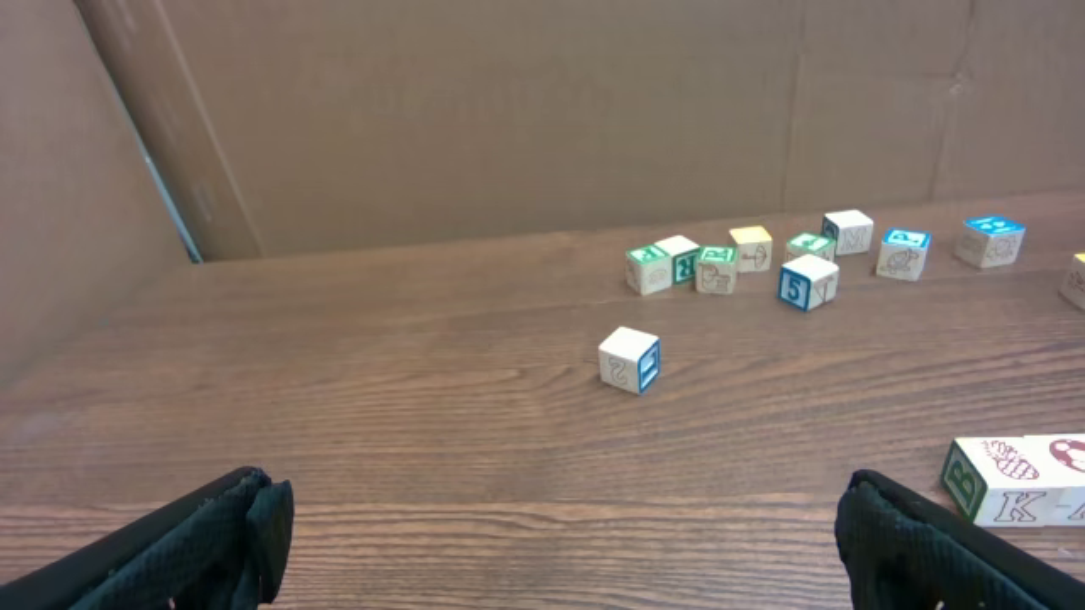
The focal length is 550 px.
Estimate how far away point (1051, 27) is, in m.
0.478
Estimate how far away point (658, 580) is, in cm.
25.1
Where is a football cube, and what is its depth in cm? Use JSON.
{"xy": [807, 273], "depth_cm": 41.1}
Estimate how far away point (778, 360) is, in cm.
37.6
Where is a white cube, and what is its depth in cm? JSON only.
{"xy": [631, 361], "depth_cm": 35.3}
